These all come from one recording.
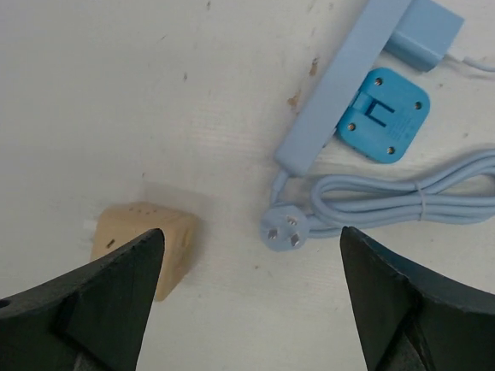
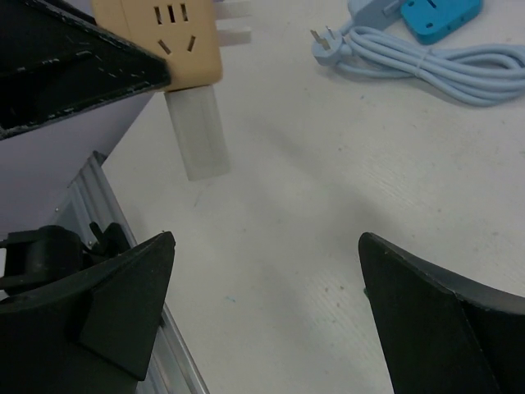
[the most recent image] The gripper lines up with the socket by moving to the left.
